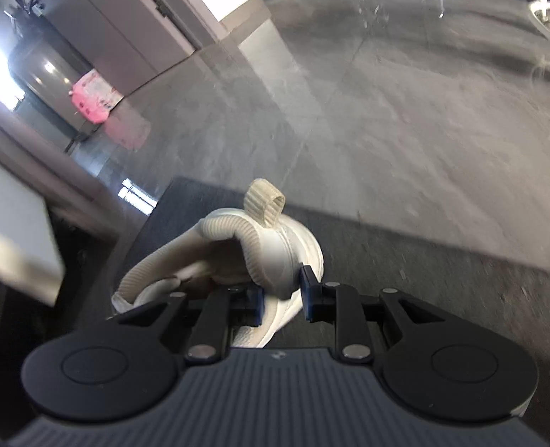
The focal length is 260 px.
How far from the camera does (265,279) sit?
0.117 m

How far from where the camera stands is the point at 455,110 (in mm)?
238

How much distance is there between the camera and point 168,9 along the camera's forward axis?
75.9cm

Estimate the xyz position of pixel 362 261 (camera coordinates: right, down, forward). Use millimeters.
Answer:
(74, 33, 217)

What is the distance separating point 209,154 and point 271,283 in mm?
347

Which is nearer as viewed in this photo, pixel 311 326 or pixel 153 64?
pixel 311 326

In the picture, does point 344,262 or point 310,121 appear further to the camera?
point 310,121

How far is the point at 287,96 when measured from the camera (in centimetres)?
40.1

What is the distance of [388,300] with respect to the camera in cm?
8.1

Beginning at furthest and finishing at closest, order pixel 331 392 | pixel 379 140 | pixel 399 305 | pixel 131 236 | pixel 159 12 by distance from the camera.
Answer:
1. pixel 159 12
2. pixel 131 236
3. pixel 379 140
4. pixel 399 305
5. pixel 331 392

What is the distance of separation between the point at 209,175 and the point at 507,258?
1.250 ft

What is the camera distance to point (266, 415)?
0.040 meters

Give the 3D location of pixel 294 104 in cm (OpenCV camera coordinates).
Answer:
(2.9, -18.2, 38.0)

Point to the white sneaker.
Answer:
(272, 251)

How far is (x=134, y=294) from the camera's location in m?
0.125

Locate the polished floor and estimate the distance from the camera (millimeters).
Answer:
[418,117], 260 millimeters

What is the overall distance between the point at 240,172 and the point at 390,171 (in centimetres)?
19.6

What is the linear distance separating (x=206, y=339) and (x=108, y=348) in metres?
0.027

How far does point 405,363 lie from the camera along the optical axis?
0.050 m
